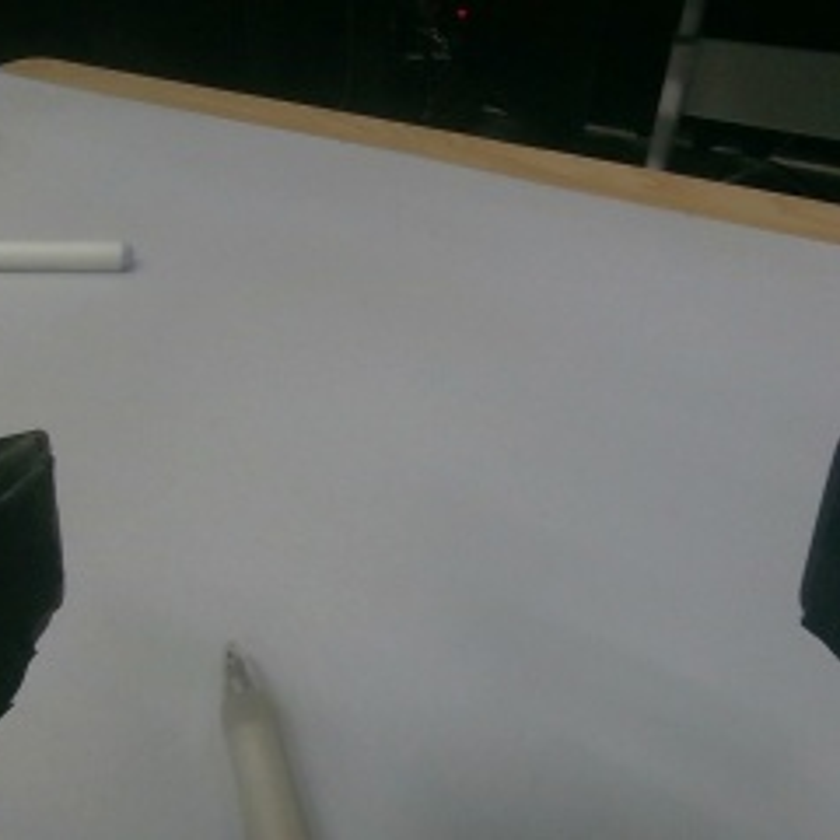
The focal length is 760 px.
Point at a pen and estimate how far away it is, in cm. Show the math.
Position in the image: (260, 754)
Opposite edges: (228, 754), (282, 740)
Span in the image = sqrt((282 - 228)^2 + (754 - 740)^2) = 56 px
Physical span ≈ 1.2 cm
Depth = focal length * physical span / span in the image = 760 * 1.2 / 56 = 16.3 cm
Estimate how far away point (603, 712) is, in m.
0.178
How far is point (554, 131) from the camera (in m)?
1.782
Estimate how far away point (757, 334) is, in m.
0.295
